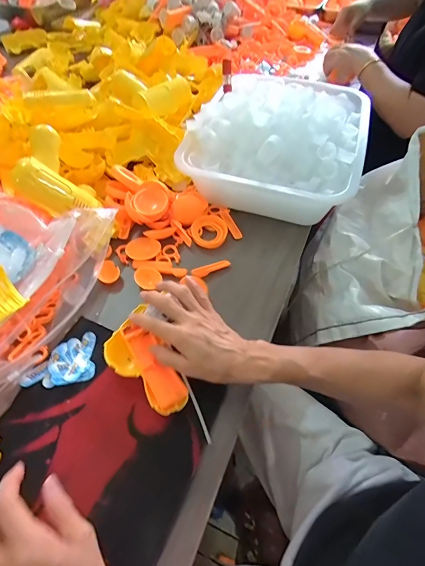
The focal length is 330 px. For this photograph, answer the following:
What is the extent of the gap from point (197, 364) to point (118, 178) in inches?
13.89

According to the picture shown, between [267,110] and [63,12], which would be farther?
[63,12]

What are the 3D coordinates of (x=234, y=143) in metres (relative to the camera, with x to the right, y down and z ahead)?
(0.037, -0.235, 0.553)

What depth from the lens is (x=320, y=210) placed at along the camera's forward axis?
51.4 cm

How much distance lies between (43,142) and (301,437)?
57.7 centimetres

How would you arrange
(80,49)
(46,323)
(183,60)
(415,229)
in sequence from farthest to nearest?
(80,49), (183,60), (415,229), (46,323)

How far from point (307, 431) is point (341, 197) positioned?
0.347m

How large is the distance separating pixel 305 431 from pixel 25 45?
1.312 metres

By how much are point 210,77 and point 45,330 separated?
65.2 centimetres

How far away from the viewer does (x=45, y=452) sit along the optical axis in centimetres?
36.3

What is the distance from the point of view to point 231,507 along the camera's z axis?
81.6 cm

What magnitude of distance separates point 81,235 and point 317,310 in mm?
397

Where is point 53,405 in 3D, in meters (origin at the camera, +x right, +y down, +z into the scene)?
(-0.191, 0.147, 0.394)

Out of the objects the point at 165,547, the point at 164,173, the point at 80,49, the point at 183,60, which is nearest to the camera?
the point at 165,547

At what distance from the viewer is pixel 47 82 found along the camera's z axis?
30.79 inches

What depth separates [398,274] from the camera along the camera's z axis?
55.0cm

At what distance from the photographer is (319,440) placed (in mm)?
467

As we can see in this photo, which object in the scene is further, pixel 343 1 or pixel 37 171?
pixel 343 1

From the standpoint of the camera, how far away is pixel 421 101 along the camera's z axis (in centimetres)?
69.4

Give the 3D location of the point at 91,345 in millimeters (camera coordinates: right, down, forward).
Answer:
(-161, 82, 435)

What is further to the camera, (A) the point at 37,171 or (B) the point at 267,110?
(B) the point at 267,110

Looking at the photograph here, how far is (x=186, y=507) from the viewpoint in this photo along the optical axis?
350 mm

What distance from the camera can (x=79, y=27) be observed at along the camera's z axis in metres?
0.988
